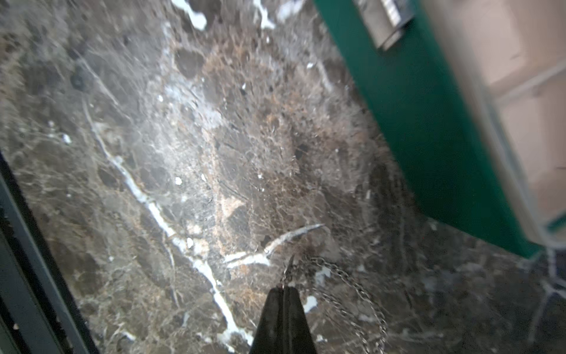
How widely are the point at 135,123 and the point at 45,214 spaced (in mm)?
86

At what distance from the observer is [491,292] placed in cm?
14.6

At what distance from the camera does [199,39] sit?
0.391 feet

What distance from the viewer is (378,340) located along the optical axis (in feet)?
0.491

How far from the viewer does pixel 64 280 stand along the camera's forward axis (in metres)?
0.138

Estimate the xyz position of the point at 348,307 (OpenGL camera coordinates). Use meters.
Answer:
(0.050, -0.086, -0.145)

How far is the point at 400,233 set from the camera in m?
0.138

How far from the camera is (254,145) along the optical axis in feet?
0.421

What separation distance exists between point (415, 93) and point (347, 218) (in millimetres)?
79

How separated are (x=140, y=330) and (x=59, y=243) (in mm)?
79

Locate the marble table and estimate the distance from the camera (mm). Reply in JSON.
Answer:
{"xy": [184, 153], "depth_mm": 128}

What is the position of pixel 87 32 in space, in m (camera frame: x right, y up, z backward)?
(-0.115, 0.083, -0.118)

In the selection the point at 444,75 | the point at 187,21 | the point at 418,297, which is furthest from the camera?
the point at 418,297

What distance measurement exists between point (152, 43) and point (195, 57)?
0.086 ft

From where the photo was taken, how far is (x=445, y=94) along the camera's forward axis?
73mm

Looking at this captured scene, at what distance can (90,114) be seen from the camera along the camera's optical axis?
124mm

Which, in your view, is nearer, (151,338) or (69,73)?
(69,73)

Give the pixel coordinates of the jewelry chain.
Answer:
[358, 287]

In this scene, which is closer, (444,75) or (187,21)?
(444,75)
